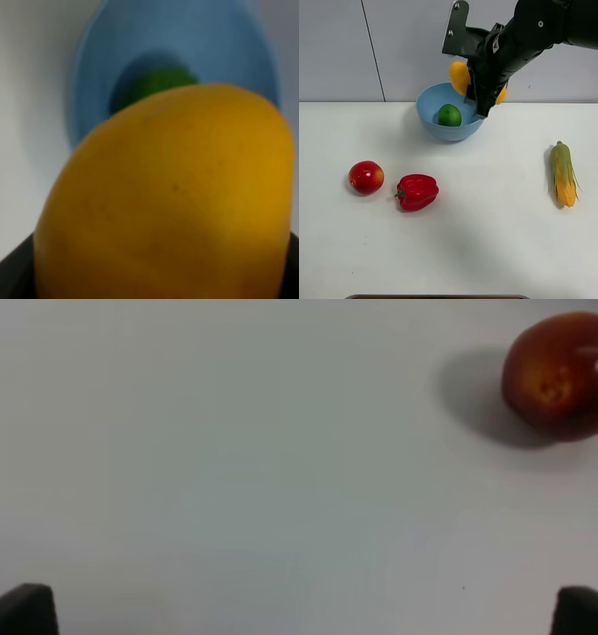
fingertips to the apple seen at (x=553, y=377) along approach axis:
24 centimetres
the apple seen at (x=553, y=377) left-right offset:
right: 15 centimetres
